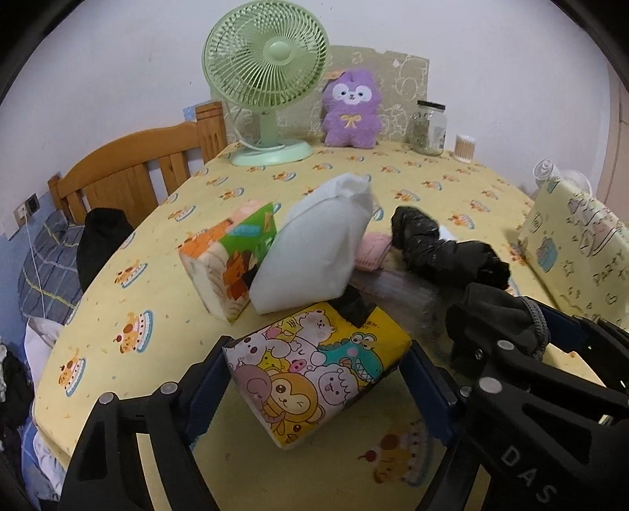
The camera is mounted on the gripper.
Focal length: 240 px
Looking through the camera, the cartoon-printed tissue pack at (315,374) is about 88 mm away.
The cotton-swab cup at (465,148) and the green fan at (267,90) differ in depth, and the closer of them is the green fan.
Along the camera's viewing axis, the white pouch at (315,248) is 119 mm out.
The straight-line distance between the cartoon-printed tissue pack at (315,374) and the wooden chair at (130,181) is 889 mm.
